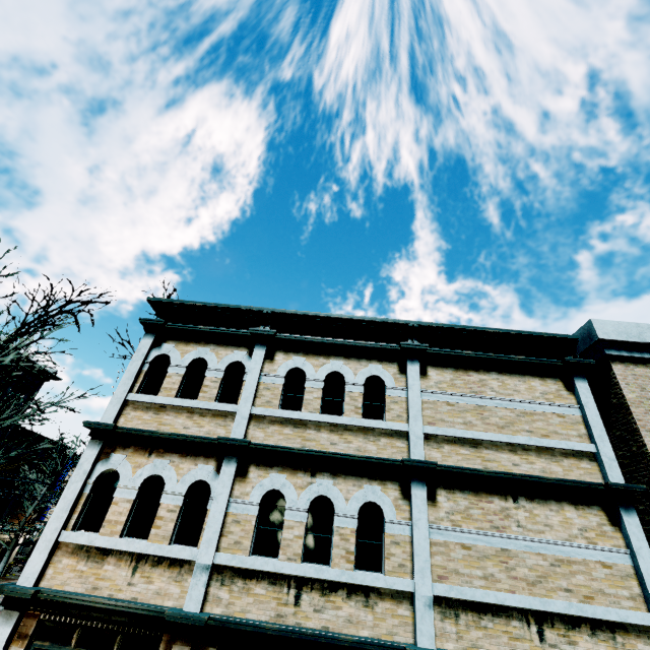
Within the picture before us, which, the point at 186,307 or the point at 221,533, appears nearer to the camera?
the point at 221,533

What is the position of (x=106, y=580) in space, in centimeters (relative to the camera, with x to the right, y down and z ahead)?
(-392, 458, 583)

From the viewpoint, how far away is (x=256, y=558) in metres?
5.95

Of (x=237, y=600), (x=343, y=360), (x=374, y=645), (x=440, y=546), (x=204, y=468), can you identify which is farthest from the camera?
(x=343, y=360)

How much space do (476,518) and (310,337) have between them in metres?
5.28

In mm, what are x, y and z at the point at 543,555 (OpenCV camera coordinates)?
(4062, 4269, 6031)

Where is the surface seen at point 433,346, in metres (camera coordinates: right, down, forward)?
(2.85, 0.58, 8.56)

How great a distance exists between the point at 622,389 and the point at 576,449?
2.33m

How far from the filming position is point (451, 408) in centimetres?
763

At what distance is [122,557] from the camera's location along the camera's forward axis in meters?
6.02

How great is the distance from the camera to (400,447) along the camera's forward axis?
23.4ft

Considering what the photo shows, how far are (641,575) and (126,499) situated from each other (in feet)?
31.8

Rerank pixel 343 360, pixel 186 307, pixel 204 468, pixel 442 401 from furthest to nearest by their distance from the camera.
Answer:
1. pixel 186 307
2. pixel 343 360
3. pixel 442 401
4. pixel 204 468

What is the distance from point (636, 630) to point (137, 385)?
1077 cm

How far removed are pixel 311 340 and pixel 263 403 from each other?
6.51 ft

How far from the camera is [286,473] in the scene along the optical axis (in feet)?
22.4

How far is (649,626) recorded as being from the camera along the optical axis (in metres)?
5.47

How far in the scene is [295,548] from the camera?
609 cm

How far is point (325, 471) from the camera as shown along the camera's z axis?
685cm

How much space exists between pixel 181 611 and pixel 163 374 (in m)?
4.90

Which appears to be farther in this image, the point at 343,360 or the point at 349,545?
the point at 343,360

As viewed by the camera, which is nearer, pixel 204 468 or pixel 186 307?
pixel 204 468

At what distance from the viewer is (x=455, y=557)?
6.02 metres
